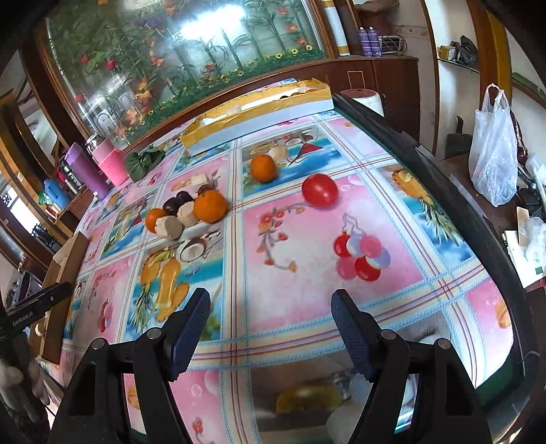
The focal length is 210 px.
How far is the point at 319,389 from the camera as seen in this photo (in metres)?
0.089

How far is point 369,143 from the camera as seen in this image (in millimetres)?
219

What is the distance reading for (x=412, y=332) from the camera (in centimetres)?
9.0

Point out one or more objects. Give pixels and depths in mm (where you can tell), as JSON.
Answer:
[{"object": "yellow-rimmed box", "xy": [256, 116], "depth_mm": 318}, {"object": "red tomato", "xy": [320, 190], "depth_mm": 164}, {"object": "white plastic bag", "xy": [493, 154]}]

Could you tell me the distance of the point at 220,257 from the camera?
185 mm

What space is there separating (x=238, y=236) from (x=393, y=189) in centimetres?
15.1

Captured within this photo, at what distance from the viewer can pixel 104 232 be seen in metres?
0.339

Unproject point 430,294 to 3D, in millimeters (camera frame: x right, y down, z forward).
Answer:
(100, 37, 99)

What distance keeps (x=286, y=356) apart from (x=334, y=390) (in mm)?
36

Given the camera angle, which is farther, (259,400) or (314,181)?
(314,181)

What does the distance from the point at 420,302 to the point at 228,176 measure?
10.13 inches

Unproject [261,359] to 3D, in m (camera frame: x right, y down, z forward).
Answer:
(-0.005, 0.076, 0.112)

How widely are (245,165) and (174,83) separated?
1.308 metres

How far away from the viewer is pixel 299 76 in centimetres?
101.0

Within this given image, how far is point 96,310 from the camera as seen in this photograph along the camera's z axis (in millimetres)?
201

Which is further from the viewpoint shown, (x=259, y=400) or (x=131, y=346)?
(x=259, y=400)

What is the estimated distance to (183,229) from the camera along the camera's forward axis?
0.233m

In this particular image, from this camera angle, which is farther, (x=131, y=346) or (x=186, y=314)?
(x=186, y=314)
